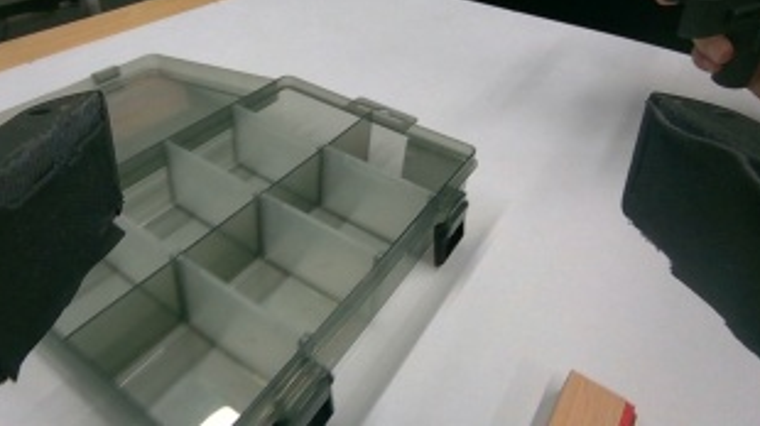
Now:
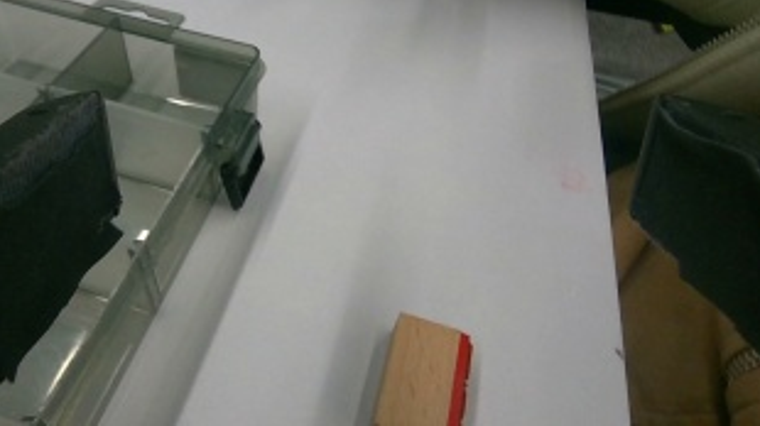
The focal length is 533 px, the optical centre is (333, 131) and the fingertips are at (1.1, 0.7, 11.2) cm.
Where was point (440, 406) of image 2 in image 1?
out of view
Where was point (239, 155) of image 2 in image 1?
[451, 220]
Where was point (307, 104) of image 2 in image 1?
[502, 205]
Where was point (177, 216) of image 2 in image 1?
[396, 260]
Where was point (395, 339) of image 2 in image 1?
[564, 391]
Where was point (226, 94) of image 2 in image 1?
[443, 178]
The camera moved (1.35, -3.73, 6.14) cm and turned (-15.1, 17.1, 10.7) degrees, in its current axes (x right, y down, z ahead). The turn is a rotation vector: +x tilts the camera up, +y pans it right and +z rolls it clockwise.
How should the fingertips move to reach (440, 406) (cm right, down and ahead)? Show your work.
Same point in image 1: out of view, so can't triangulate
Estimated depth ≈ 15.1 cm
Right of the camera = (x − centre x) × depth / focal length = (440 − 333) × 15.1 / 533 = 3.0 cm
Down from the camera = (y − centre y) × depth / focal length = (406 − 131) × 15.1 / 533 = 7.8 cm
Offset = (right, down, depth) − fingertips = (3.0, 7.8, 15.1) − (1.1, 0.7, 11.2) = (1.9, 7.1, 3.9) cm
Is that point where the fingertips would close? no
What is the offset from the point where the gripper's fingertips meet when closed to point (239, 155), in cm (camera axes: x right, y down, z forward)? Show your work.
Same point in image 1: (451, 220)
Lens distortion: small
With the camera's turn undone = (451, 220) rotated by (15.1, -17.1, -10.7) degrees = (291, 70)
Shift in y = 70 − 155 = -85 px
Pixels from centre = 70 − 131 = -61 px
Depth = (focal length × move down − pixels from centre × move ahead) / shift = (533 × (-3.73) − (-61) × 6.14) / (-85) = (-1988.09 − (-374.54)) / (-85) = -1613.55 / (-85) = 19.0 cm
Right of the camera = (x − centre x) × depth / focal length = (239 − 333) × 19.0 / 533 = -3.4 cm
Down from the camera = (y − centre y) × depth / focal length = (155 − 131) × 19.0 / 533 = 0.9 cm
Offset = (right, down, depth) − fingertips = (-3.4, 0.9, 19.0) − (1.1, 0.7, 11.2) = (-4.5, 0.2, 7.8) cm
Is that point where the fingertips would close? no
